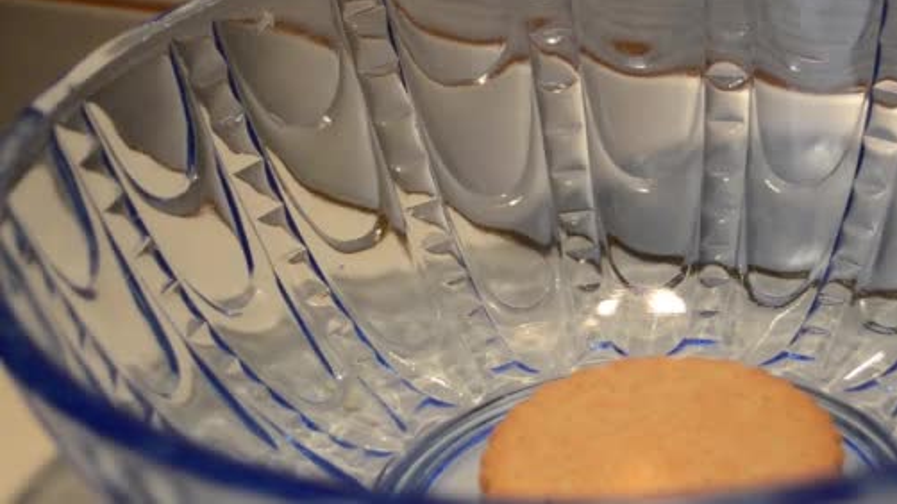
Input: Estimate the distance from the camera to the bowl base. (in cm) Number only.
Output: 41.6
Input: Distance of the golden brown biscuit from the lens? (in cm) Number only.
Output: 37.9
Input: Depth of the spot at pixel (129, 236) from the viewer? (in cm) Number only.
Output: 39.3
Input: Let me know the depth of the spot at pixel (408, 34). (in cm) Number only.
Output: 43.1
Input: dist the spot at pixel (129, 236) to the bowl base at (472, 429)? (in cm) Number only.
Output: 7.6
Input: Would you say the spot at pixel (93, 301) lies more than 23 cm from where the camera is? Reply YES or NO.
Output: YES
